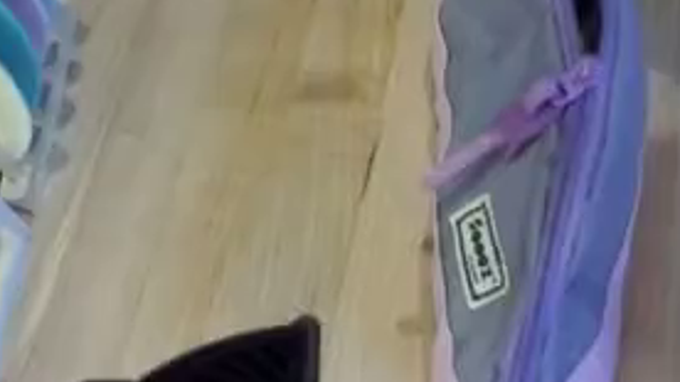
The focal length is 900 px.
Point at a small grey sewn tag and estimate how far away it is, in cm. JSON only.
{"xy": [471, 223], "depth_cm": 34.2}
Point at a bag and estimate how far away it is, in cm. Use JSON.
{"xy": [538, 57], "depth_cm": 33.4}
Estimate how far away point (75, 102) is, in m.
0.47
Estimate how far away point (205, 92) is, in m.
0.46
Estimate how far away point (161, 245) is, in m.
0.43
